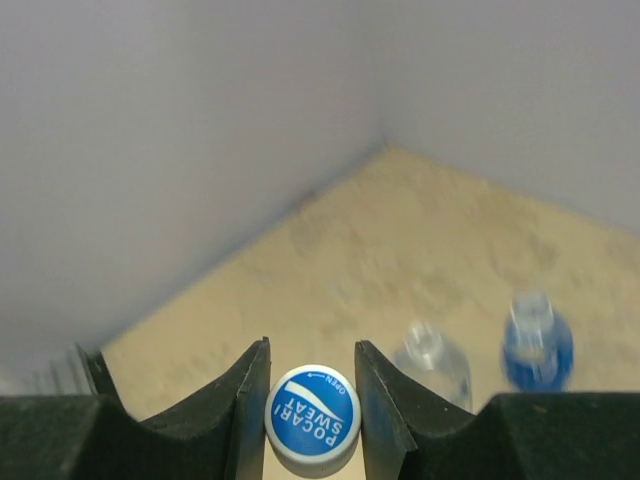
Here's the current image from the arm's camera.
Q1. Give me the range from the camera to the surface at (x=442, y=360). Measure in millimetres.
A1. 369

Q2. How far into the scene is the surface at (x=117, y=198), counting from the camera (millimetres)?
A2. 701

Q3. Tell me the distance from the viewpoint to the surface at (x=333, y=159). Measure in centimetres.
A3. 91.4

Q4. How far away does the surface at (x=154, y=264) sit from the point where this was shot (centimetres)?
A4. 78.5

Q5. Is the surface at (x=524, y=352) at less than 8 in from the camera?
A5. Nope

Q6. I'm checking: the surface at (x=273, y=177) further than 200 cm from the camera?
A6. Nope

